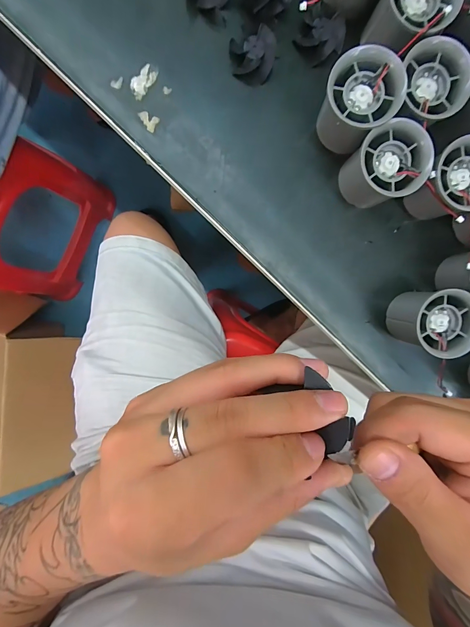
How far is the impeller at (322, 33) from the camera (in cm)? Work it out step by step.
Edges: (321, 0), (321, 64)
True size ≈ 5.5 cm
Apparent size = 64 - 0 = 64 px
Focal length ≈ 310 px
Depth = focal length * true size / apparent size = 310 * 5.5 / 64 = 26.6 cm
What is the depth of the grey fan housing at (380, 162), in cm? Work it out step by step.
Edges: (350, 204), (425, 129)
True size ≈ 8.9 cm
Apparent size = sqrt((425 - 350)^2 + (204 - 129)^2) = 106 px
Depth = focal length * true size / apparent size = 310 * 8.9 / 106 = 26.0 cm
